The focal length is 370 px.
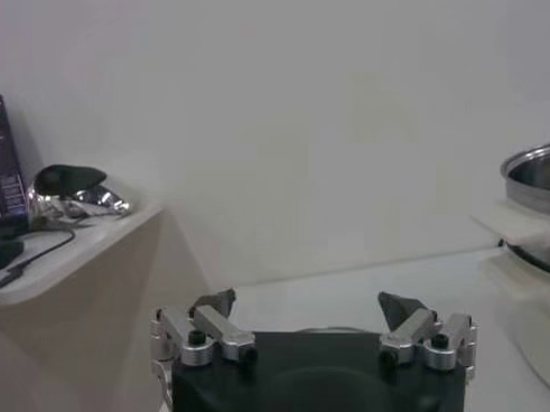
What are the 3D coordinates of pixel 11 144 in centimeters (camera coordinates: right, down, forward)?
(-49.1, -11.4, 71.0)

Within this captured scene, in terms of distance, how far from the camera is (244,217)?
711mm

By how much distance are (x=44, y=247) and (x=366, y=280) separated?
0.518 m

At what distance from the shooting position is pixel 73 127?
71.7 cm

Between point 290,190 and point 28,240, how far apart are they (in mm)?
445

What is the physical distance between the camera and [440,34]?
0.577m

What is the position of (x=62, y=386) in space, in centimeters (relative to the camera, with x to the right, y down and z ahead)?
(-50.3, 42.8, 89.0)

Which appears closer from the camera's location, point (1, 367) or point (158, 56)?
point (158, 56)

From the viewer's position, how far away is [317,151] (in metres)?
0.657

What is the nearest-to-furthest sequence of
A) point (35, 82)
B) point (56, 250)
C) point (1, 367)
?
point (56, 250) → point (35, 82) → point (1, 367)

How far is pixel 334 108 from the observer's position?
2.077ft

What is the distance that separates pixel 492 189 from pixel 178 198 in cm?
57.7

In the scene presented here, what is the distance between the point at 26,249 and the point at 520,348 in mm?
681

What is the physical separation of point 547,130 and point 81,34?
823mm

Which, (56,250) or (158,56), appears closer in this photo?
(56,250)

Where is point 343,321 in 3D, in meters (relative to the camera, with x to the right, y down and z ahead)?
(0.106, 0.177, 0.559)

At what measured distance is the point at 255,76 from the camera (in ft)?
2.096

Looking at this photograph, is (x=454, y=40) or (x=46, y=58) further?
(x=46, y=58)

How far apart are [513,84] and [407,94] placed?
0.171 meters

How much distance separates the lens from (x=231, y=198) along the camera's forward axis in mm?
705

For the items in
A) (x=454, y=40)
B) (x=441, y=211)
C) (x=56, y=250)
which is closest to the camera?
(x=56, y=250)

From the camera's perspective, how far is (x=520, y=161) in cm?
41.4

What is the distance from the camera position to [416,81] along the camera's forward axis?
60.1 centimetres
